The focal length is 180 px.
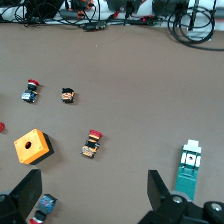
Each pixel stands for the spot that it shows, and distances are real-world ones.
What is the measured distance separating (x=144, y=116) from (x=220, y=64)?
0.276 metres

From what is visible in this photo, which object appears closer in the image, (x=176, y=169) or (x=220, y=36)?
(x=176, y=169)

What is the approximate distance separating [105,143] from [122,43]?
14.51 inches

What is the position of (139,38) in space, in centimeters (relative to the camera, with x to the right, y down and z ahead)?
(9.9, -26.1, 64.5)

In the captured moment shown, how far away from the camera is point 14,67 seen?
2.444 feet

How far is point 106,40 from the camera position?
2.228ft

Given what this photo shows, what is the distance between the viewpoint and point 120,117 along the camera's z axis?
21.59 inches

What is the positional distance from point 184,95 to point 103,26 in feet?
1.332

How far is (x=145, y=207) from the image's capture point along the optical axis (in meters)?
0.440

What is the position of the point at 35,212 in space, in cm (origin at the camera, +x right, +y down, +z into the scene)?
(-21.3, 28.0, 49.2)

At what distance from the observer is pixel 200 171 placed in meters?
0.443

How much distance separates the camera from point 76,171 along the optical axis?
1.690 ft

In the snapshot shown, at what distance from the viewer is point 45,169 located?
0.538 meters

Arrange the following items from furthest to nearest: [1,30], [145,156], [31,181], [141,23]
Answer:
[1,30] > [141,23] > [145,156] > [31,181]

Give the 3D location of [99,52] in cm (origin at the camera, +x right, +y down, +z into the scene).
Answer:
(-4.5, -21.6, 66.3)

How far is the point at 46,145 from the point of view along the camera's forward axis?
52.8 cm

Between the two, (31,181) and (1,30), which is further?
(1,30)

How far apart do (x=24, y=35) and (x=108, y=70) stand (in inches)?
18.56

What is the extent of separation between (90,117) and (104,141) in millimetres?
93

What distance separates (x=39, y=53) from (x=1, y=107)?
0.260 m

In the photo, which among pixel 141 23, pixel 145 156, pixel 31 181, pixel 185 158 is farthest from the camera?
pixel 141 23

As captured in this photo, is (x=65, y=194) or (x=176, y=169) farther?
(x=65, y=194)

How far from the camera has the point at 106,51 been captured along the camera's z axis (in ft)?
2.163
